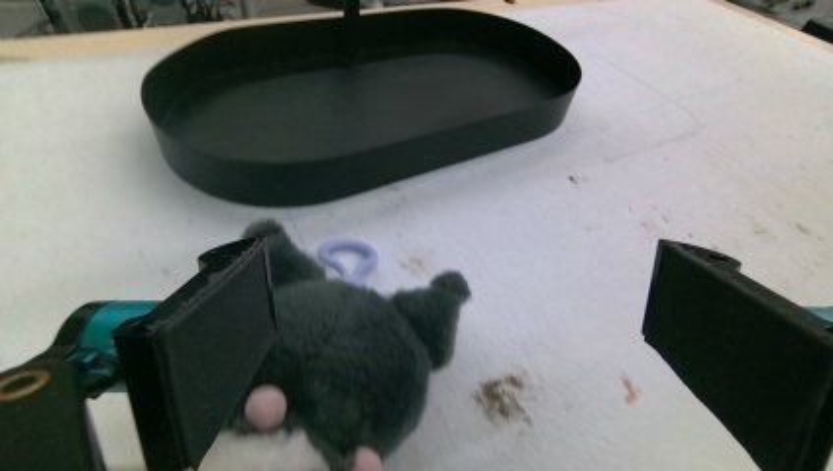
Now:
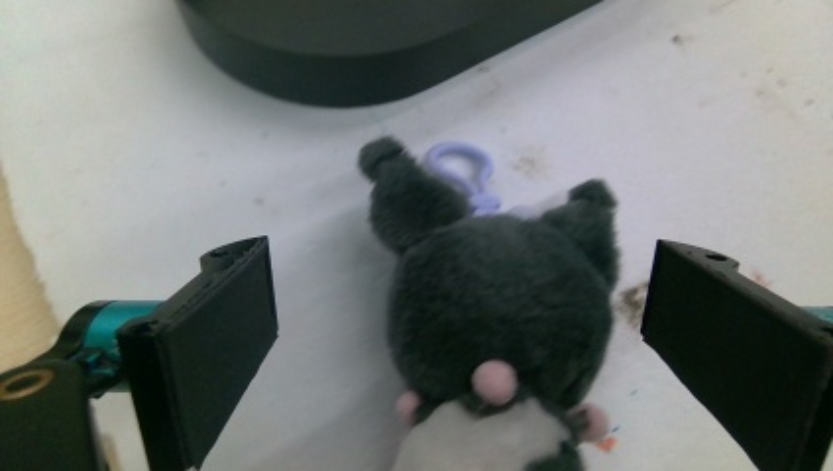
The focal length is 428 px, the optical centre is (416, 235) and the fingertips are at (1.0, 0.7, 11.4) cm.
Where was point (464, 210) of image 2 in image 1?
[315, 278]
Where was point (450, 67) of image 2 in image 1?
[363, 183]
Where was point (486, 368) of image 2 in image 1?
[258, 391]
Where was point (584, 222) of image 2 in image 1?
[427, 301]
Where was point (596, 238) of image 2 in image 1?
[434, 315]
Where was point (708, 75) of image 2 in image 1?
[597, 207]
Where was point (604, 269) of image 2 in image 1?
[430, 341]
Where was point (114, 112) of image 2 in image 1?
[76, 195]
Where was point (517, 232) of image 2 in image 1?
[338, 291]
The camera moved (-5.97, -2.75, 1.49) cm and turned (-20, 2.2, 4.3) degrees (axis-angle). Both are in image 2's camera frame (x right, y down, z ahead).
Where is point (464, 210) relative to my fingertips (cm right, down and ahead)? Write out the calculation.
Match in image 1: (315, 278)
Lens distortion: small
Corrected for the turn = (315, 278) rotated by (20, -2.2, -4.3) degrees = (293, 135)
Parallax in x = 293 - 464 = -171 px
Pixels from centre = 293 - 416 = -123 px
Depth = (focal length * move right - pixels from centre * move ahead) / parallax = (428 * (-5.97) - (-123) * 1.49) / (-171) = (-2555.16 - (-183.27)) / (-171) = -2371.89 / (-171) = 13.9 cm
Right of the camera = (x - centre x) * depth / focal length = (464 - 416) * 13.9 / 428 = 1.6 cm
Down from the camera = (y - centre y) * depth / focal length = (210 - 235) * 13.9 / 428 = -0.8 cm
From the fingertips = (right, down, depth) - fingertips = (1.6, -0.8, 13.9) - (1.0, 0.7, 11.4) = (0.6, -1.5, 2.5) cm
Is that point where the fingertips would close? no
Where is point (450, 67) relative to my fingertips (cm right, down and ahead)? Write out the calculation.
Match in image 1: (363, 183)
Lens distortion: small
Corrected for the turn = (363, 183) rotated by (20, -2.2, -4.3) degrees = (329, 22)
Parallax in x = 329 - 450 = -121 px
Pixels from centre = 329 - 416 = -87 px
Depth = (focal length * move right - pixels from centre * move ahead) / parallax = (428 * (-5.97) - (-87) * 1.49) / (-121) = (-2555.16 - (-129.63)) / (-121) = -2425.53 / (-121) = 20.0 cm
Right of the camera = (x - centre x) * depth / focal length = (450 - 416) * 20.0 / 428 = 1.6 cm
Down from the camera = (y - centre y) * depth / focal length = (67 - 235) * 20.0 / 428 = -7.9 cm
From the fingertips = (right, down, depth) - fingertips = (1.6, -7.9, 20.0) - (1.0, 0.7, 11.4) = (0.6, -8.6, 8.6) cm
Is that point where the fingertips would close? no
